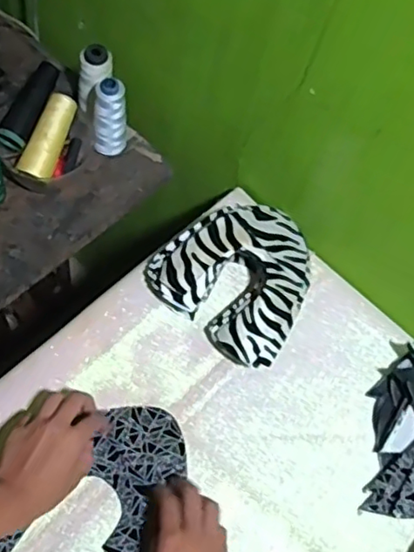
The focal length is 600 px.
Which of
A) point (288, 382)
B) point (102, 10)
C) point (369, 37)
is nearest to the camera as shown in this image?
point (369, 37)

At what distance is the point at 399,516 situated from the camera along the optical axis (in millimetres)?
656

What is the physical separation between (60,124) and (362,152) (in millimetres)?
366

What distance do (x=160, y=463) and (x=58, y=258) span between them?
0.934 feet

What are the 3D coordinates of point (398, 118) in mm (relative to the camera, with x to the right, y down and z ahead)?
(177, -146, 579)

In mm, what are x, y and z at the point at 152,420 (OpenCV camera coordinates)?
(-61, 159, 659)

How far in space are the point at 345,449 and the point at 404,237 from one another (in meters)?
0.244

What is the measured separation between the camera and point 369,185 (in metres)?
0.657

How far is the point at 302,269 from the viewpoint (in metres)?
0.708

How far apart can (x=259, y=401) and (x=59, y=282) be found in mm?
718

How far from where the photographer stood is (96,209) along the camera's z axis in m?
0.777

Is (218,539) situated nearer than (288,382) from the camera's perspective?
Yes

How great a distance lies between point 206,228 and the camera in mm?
708

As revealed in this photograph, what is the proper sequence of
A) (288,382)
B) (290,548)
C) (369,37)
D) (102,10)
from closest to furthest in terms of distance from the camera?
1. (369,37)
2. (290,548)
3. (288,382)
4. (102,10)

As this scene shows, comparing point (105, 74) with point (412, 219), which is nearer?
point (412, 219)

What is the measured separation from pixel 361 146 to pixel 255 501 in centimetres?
38.7

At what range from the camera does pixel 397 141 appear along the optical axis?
0.596m

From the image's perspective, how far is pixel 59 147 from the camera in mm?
753

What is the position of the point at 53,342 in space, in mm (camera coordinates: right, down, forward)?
(-176, 76, 676)

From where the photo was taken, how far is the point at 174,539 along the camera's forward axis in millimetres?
536

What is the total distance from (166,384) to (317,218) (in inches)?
10.58

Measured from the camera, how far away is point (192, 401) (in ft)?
2.243
